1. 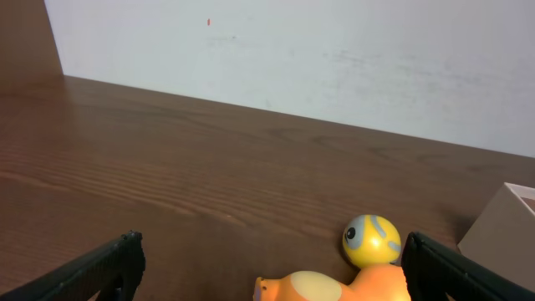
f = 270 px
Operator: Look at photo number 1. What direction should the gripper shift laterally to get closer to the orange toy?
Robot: right
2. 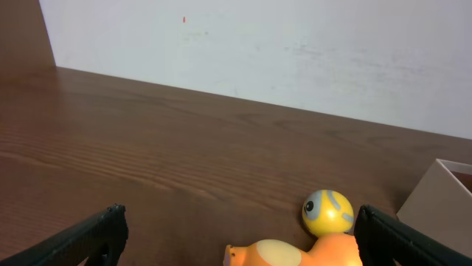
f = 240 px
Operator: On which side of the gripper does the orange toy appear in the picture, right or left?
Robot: right
